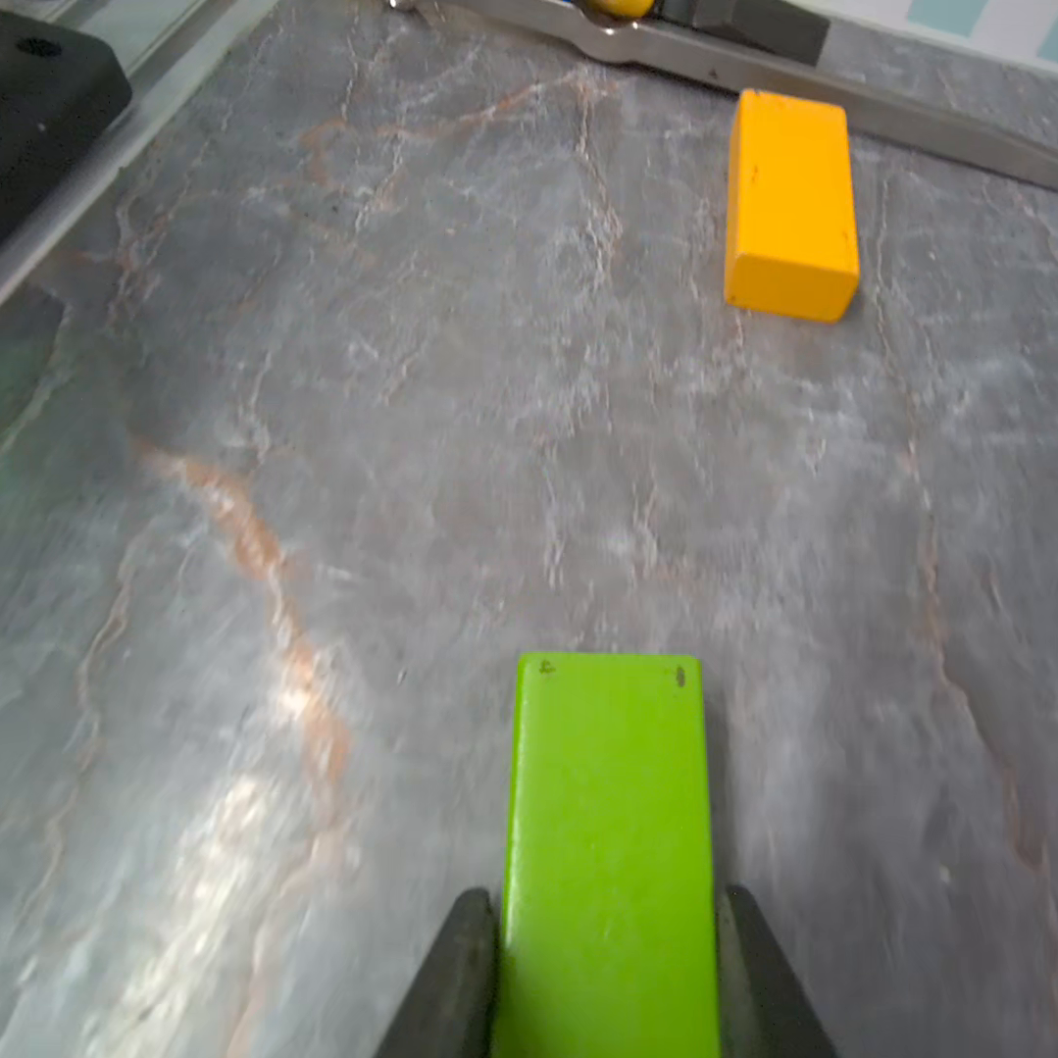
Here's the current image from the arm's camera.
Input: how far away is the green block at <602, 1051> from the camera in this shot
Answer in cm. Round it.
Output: 8 centimeters.
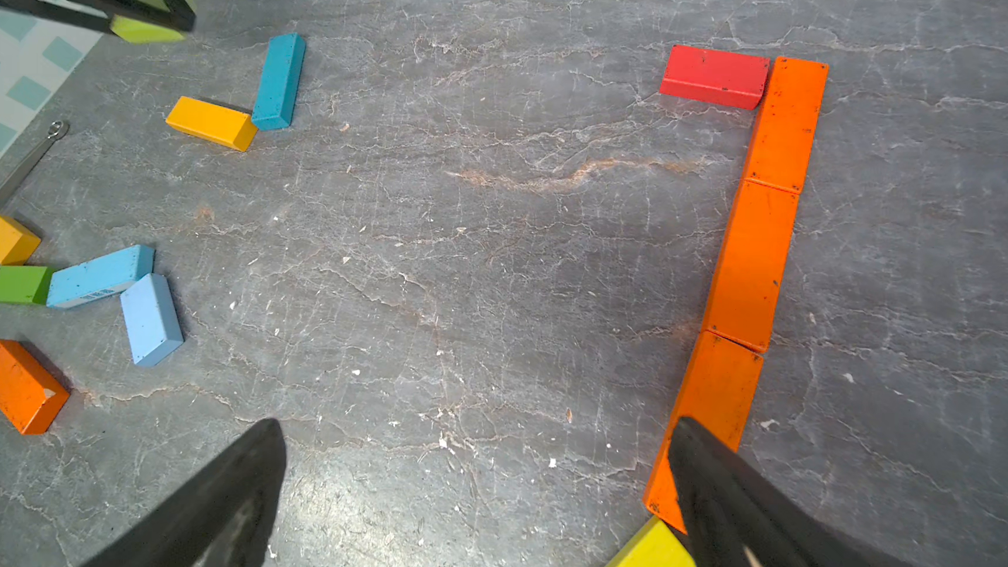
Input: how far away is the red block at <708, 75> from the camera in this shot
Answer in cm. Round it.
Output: 26 centimeters.
